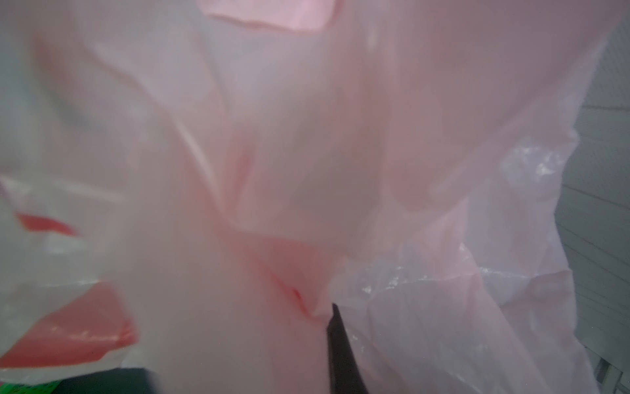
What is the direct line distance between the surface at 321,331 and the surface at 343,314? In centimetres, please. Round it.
12
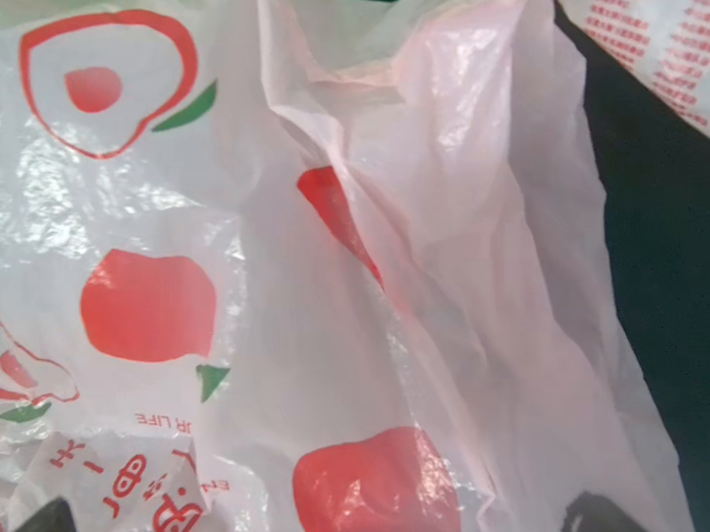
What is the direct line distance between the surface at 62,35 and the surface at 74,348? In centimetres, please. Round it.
9
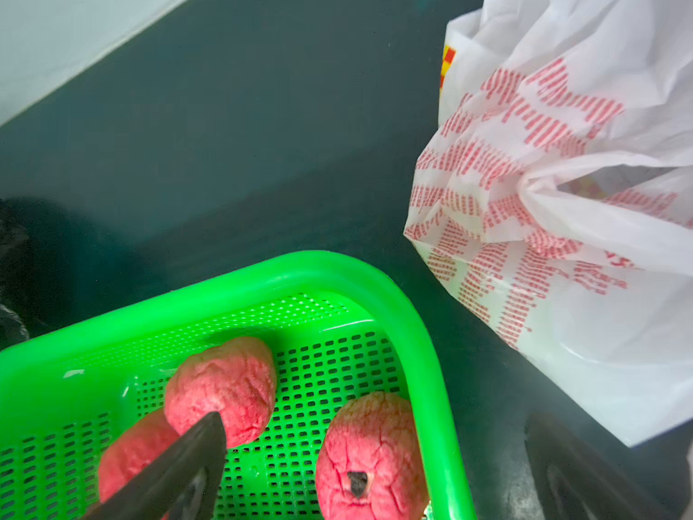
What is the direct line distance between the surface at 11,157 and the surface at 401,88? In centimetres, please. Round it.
55
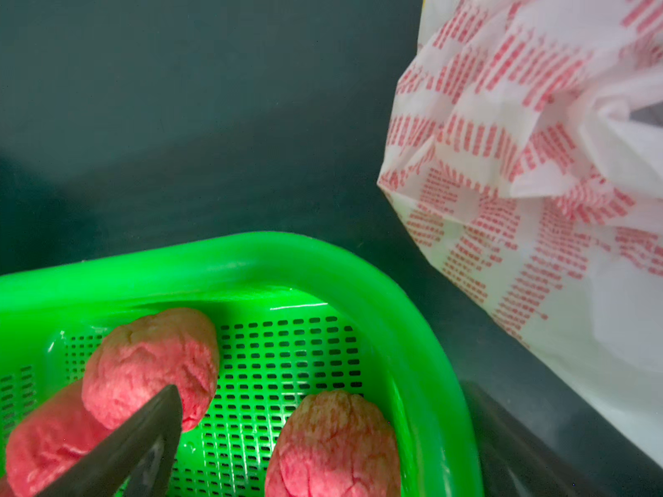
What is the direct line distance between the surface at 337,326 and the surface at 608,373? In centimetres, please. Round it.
12
